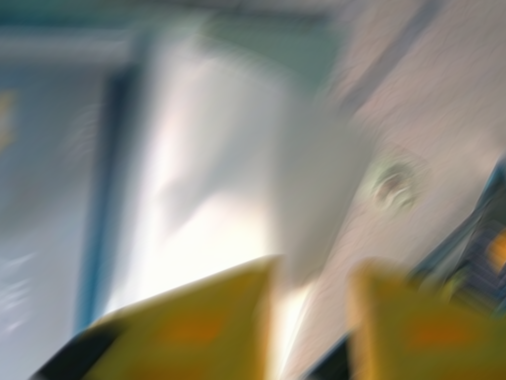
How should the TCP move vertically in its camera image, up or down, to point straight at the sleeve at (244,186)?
Direction: up.
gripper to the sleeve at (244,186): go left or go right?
The sleeve at (244,186)? left.
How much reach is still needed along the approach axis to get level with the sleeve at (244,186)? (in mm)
The sleeve at (244,186) is 12mm ahead.
